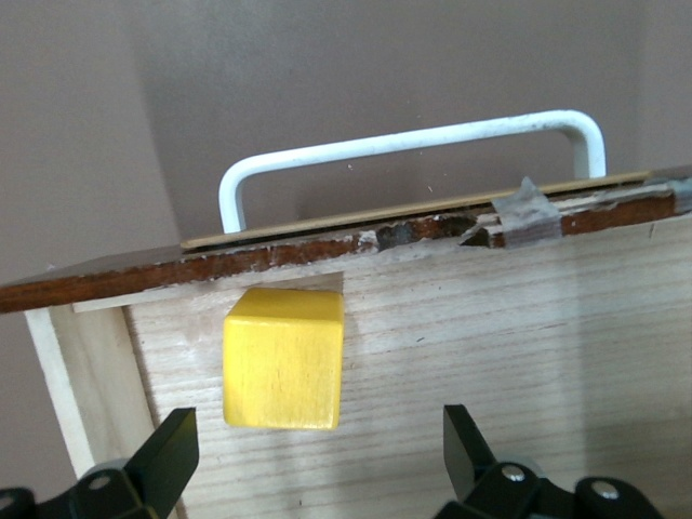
If I tell a helper to swap the yellow block at pixel (282, 334) with the white handle, in which direction would they carry the white handle across the image, left or right?
Left
With zero at the image's left edge, would a horizontal ruler reading at the white handle exceed one at the yellow block at pixel (282, 334)?
Yes
If the items were listed from top to bottom as they appear in the image, would the yellow block at pixel (282, 334) come after the white handle?
Yes
